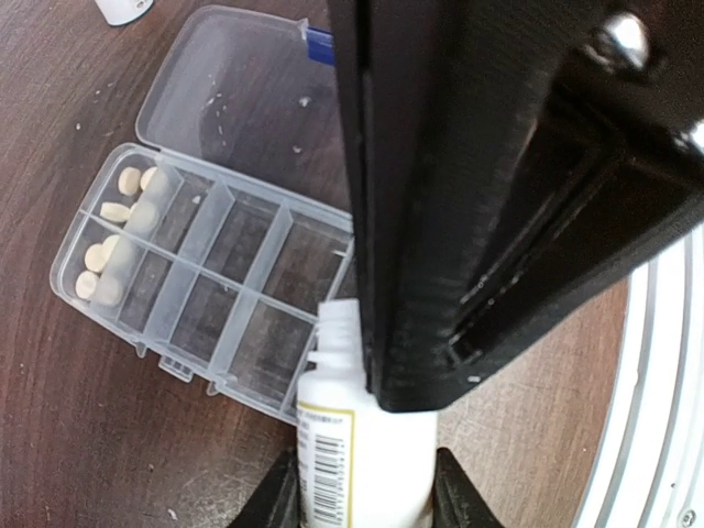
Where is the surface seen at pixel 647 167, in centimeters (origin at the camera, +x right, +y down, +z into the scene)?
(4.0, -1.5, 4.0)

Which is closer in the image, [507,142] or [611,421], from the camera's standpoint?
[507,142]

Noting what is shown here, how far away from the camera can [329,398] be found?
71mm

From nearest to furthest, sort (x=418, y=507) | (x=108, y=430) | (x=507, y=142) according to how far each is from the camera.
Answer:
(x=507, y=142), (x=418, y=507), (x=108, y=430)

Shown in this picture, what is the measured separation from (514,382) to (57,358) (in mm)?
182

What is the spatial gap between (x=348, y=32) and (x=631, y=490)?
0.19 meters

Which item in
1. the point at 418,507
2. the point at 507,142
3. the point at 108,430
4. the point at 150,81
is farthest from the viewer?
the point at 150,81

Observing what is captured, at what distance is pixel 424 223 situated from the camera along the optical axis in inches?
1.35

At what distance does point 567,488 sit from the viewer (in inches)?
4.57

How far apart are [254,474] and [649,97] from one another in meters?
0.14

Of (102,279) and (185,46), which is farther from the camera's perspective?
(185,46)

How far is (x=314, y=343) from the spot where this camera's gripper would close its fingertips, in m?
0.04

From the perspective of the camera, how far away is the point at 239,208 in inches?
5.21

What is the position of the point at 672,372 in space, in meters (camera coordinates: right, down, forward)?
(0.147, 0.046, 0.128)

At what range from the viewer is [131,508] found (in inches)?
4.12

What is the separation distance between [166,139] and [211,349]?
0.304ft

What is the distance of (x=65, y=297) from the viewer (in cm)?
11.7

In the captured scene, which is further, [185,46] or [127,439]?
[185,46]

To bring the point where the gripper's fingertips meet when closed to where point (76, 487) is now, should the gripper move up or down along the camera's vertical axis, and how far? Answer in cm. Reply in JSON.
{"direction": "down", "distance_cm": 3.4}

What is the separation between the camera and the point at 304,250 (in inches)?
5.12

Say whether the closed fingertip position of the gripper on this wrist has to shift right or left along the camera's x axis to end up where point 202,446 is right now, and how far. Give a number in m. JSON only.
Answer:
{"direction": "left", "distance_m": 0.057}

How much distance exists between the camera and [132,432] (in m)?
0.11

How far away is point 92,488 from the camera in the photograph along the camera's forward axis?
10.4 cm

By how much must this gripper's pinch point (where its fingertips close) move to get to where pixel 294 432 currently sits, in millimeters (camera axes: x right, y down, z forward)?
(-24, 0, 24)

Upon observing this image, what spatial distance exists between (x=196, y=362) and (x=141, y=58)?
0.16 m

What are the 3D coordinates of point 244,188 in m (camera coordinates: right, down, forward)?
(-0.043, -0.032, 0.128)

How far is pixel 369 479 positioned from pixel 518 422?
0.08 m
